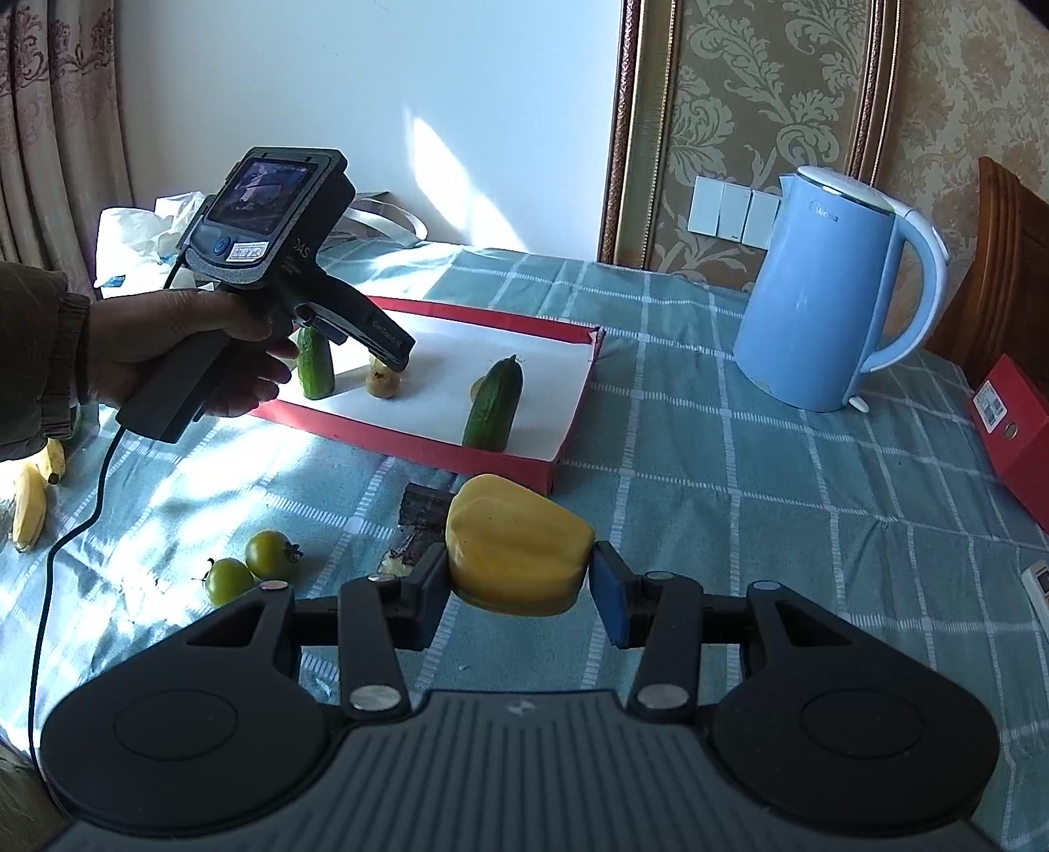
how wide is the yellow pepper, more than 90 millimetres?
Answer:
No
How far are the dark scrap located at [423, 508] and the blue kettle located at [833, 288] from each other? Report lengths in mm.
Answer:
Approx. 405 millimetres
How far away does the yellow pepper sit from the point where this was shot? Report lengths in mm.
Answer:
Approx. 129 millimetres
